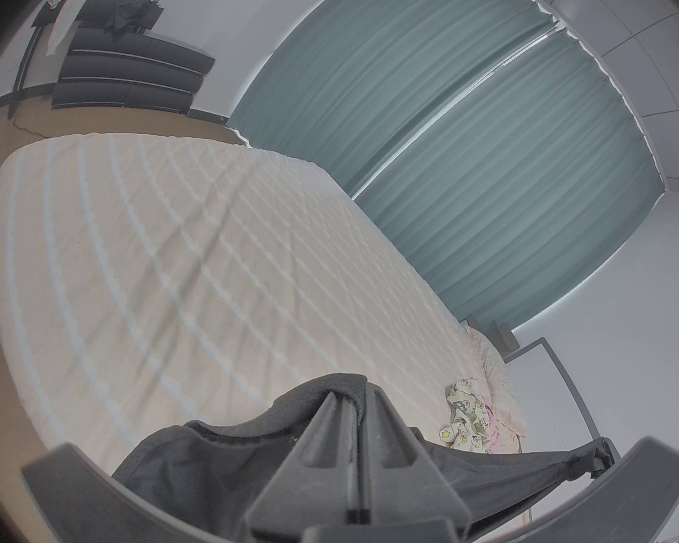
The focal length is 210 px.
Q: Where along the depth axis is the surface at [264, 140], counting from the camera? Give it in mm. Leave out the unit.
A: 1745
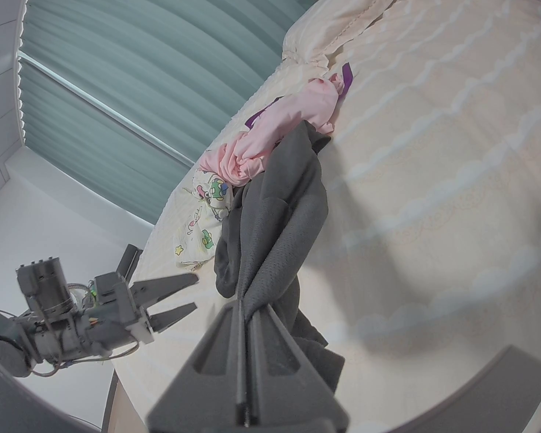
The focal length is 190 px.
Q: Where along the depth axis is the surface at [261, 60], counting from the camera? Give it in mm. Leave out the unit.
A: 1104
